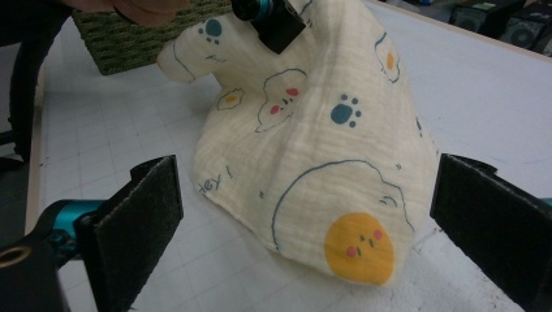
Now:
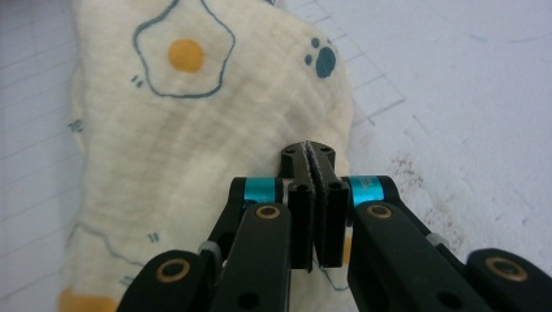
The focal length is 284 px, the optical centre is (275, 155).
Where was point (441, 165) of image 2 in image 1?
hidden
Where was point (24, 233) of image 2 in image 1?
out of view
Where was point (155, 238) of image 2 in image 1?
out of view
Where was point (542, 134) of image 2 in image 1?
out of view
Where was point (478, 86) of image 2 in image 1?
hidden
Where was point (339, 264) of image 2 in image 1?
on the gripper
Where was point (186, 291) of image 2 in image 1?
on the gripper
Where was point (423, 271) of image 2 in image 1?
on the gripper
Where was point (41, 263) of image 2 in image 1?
out of view
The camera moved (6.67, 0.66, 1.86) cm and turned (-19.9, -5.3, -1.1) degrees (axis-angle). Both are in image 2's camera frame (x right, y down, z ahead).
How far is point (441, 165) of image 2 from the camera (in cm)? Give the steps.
Match in image 1: hidden, so can't triangulate
Depth ≈ 13.5 cm
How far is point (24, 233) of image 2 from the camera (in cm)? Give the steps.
Match in image 1: out of view, so can't triangulate
Depth ≈ 13.9 cm
